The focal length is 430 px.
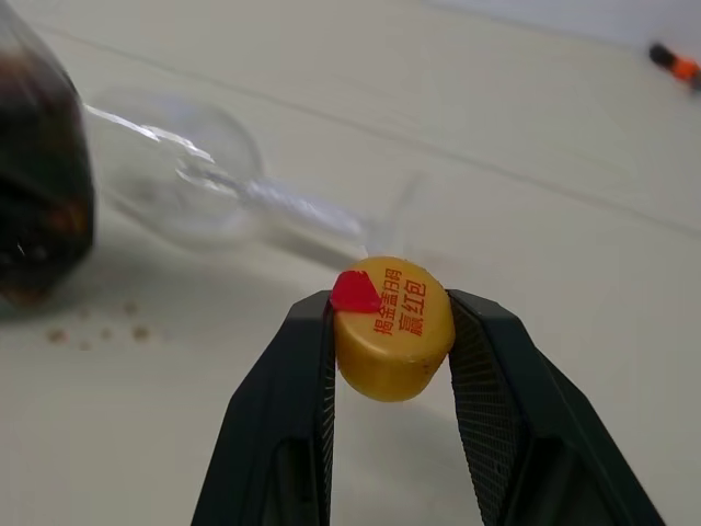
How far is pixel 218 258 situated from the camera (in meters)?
0.232

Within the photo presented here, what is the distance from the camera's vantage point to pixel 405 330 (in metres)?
0.086

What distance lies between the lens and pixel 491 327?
0.249 feet

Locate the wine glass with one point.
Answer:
[208,163]

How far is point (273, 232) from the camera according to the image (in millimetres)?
244

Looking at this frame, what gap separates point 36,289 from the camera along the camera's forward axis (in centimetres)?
18.6

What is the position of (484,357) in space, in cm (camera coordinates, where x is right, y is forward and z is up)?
(2.4, 7.4, -1.6)

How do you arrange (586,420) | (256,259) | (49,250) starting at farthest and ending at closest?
1. (256,259)
2. (49,250)
3. (586,420)

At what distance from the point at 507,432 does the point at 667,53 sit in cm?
62.6

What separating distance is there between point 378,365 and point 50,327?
7.31 inches

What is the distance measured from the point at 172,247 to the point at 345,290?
173 millimetres

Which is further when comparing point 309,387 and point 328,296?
point 328,296

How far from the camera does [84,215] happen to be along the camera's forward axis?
0.594 feet

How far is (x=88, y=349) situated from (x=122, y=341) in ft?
0.048

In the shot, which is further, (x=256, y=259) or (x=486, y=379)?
(x=256, y=259)

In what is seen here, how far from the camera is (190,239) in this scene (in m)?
0.239

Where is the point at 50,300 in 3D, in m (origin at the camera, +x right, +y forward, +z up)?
(-0.144, 0.208, -0.017)

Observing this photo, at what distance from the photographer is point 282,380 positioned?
0.067 m
